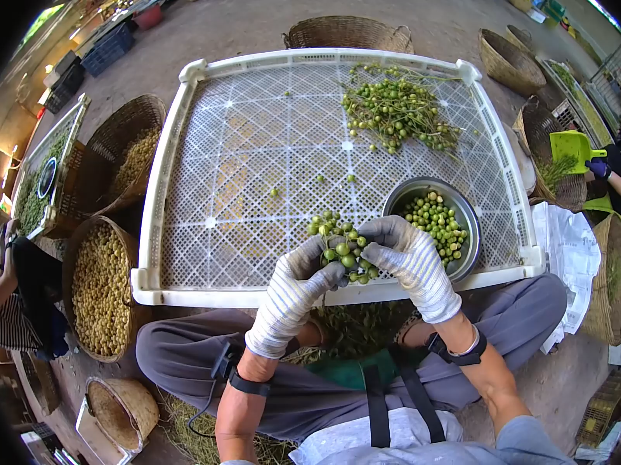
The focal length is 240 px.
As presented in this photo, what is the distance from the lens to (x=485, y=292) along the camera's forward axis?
65.6cm

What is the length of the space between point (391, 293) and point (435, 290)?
0.337ft

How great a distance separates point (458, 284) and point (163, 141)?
0.639 m

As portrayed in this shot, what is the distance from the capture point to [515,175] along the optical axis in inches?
15.01

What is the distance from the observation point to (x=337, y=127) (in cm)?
46.3

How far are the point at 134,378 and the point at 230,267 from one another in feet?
2.728

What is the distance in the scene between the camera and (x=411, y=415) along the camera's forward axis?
286mm

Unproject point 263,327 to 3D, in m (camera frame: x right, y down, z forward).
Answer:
(-0.054, 0.107, 0.250)

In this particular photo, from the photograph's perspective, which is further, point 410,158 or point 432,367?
point 410,158

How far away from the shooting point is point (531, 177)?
55.8cm

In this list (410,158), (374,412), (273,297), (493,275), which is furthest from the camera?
(410,158)

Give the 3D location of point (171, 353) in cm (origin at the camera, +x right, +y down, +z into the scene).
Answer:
(-21.2, 17.8, 27.9)

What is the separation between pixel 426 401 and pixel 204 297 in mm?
429

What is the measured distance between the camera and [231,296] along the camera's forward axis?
340mm

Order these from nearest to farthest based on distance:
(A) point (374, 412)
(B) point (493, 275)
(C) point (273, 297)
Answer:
(C) point (273, 297) < (A) point (374, 412) < (B) point (493, 275)

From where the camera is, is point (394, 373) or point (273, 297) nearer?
point (273, 297)

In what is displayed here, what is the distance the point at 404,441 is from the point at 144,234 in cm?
58.0

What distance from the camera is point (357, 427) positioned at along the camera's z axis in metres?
0.286

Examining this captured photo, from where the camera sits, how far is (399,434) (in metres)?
0.254

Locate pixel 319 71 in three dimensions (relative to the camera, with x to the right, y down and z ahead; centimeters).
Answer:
(1.7, -40.5, 49.9)

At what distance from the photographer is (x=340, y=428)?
295 mm

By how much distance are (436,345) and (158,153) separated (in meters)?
0.650

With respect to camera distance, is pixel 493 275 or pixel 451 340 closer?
pixel 451 340
